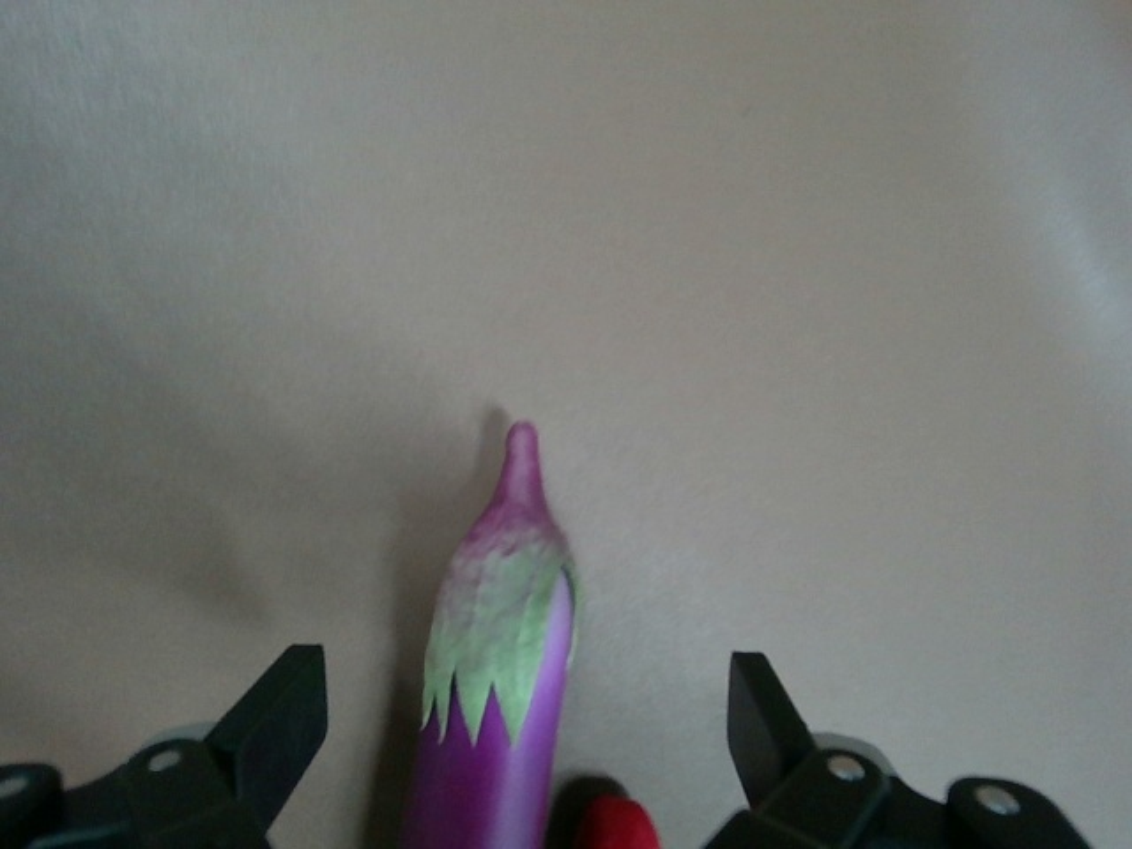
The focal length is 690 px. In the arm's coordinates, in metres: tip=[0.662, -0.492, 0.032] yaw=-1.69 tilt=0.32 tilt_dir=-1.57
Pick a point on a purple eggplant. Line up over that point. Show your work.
Purple eggplant: pixel (501, 641)
Where the gripper would land: (528, 691)
Offset right in the image ≈ -0.007 m
Offset up in the image ≈ 0.014 m
Image right, in the arm's axes = (cos(yaw), sin(yaw)) = (cos(-1.69), sin(-1.69)) = (-0.119, -0.993)
Image up, in the arm's axes = (-sin(yaw), cos(yaw)) = (0.993, -0.119)
Move = offset right × image right + offset up × image up = -0.007 × (-0.119, -0.993) + 0.014 × (0.993, -0.119) = (0.015, 0.005) m
Goal = tip + move = (0.662, -0.492) + (0.015, 0.005) = (0.677, -0.487) m
Distance to move = √(0.015² + 0.005²) = 0.016 m
Lined up before the move (within 0.02 m)? 0.016 < 0.02, so yes
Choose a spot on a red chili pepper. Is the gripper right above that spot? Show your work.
Red chili pepper: pixel (614, 823)
Where the gripper would land: (528, 691)
Offset right in the image ≈ 0.028 m
Offset up in the image ≈ -0.050 m
Image right, in the arm's axes = (cos(yaw), sin(yaw)) = (cos(-1.69), sin(-1.69)) = (-0.119, -0.993)
Image up, in the arm's axes = (-sin(yaw), cos(yaw)) = (0.993, -0.119)
Move = offset right × image right + offset up × image up = 0.028 × (-0.119, -0.993) + (-0.050) × (0.993, -0.119) = (-0.053, -0.022) m
Goal = tip + move = (0.662, -0.492) + (-0.053, -0.022) = (0.609, -0.514) m
Distance to move = √((-0.053)² + (-0.022)²) = 0.057 m
Lined up (within 0.02 m)? 0.057 ≥ 0.02, so no
